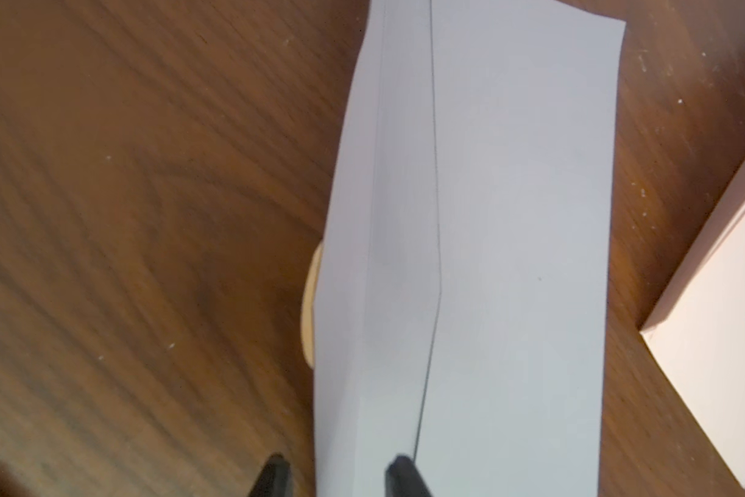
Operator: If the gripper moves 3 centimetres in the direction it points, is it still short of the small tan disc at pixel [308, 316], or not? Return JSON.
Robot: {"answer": true}
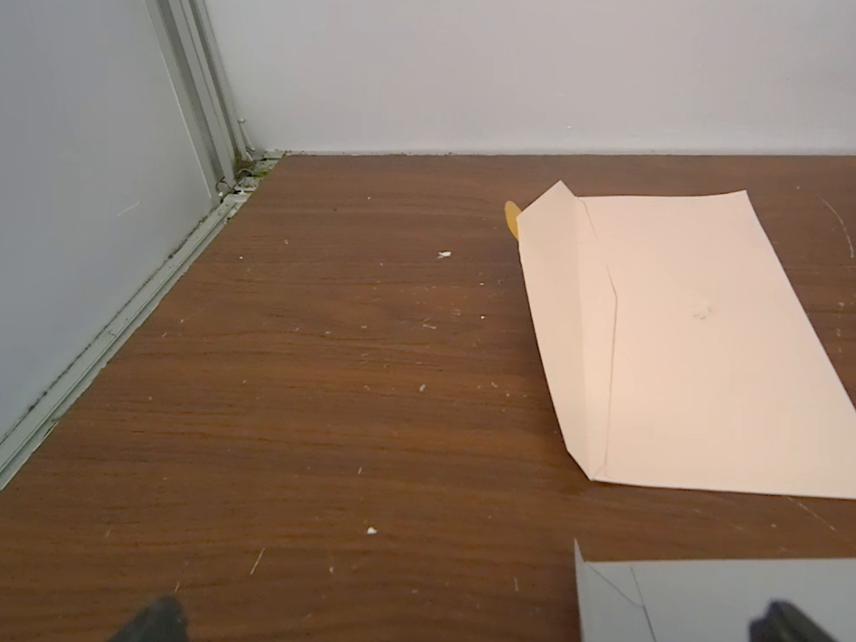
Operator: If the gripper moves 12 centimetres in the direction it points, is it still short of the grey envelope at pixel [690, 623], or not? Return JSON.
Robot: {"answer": false}
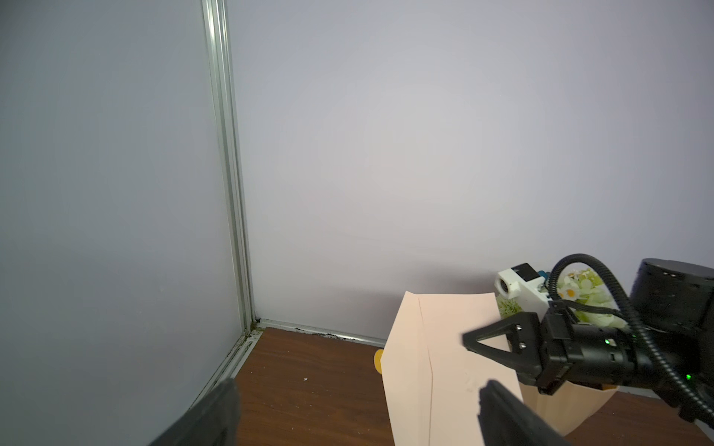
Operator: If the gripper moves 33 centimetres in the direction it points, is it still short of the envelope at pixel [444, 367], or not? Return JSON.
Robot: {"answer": false}
